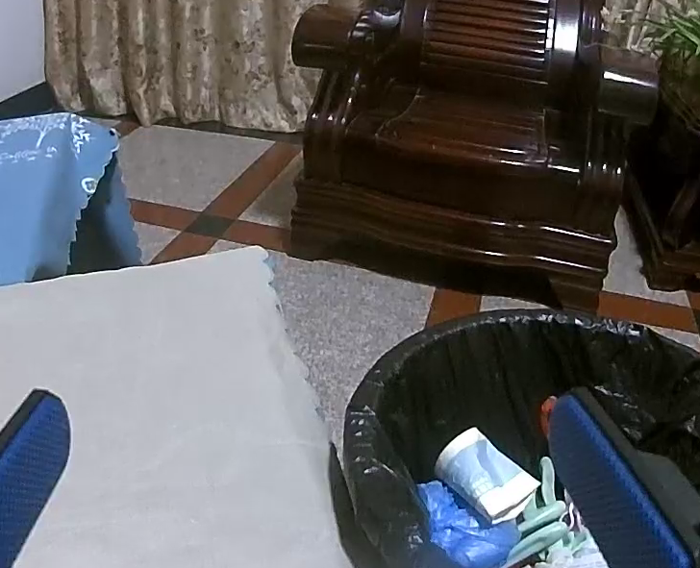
Seen from the camera, the spot at (494, 267) lies at a depth of 140 cm.
Of the spot at (345, 109) and the spot at (85, 304), nearest the camera position is the spot at (85, 304).
The distance of the spot at (345, 109) from the spot at (85, 304) is about 96 cm.
Between the spot at (520, 280) and the spot at (78, 139), the one closer to the camera is the spot at (78, 139).
The spot at (212, 145) lies at roughly 216 cm from the camera.
From the viewpoint of this photo, the spot at (467, 64) is 169 cm away.
From the spot at (467, 64) to the spot at (494, 267) it is 69 cm.
